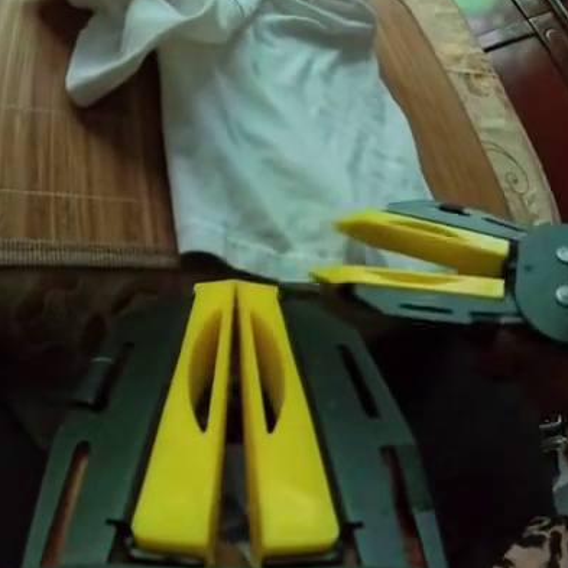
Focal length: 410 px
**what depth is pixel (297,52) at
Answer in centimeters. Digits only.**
58.2

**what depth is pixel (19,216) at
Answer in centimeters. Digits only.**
25.8

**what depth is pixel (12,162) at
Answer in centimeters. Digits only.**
26.5

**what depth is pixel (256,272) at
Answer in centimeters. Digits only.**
36.6

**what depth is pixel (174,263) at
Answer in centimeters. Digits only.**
33.6

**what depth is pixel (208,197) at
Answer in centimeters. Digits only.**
37.2

